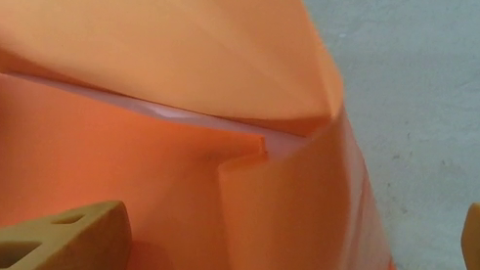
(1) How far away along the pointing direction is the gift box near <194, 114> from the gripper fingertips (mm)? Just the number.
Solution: 28
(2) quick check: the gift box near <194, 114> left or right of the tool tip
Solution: left
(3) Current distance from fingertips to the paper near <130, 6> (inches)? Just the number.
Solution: 3.0
